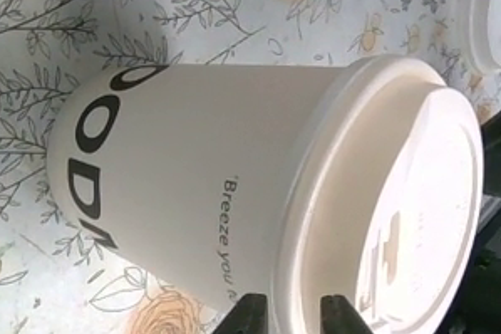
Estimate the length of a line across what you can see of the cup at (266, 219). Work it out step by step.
Physical size ~ 12.1 cm
Edge pixels: (80, 227), (478, 211)
Size in pixels = sqrt((478 - 80)**2 + (227 - 211)**2) = 398 px
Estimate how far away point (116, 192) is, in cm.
20.2
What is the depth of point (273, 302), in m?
0.16
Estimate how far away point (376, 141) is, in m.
0.16
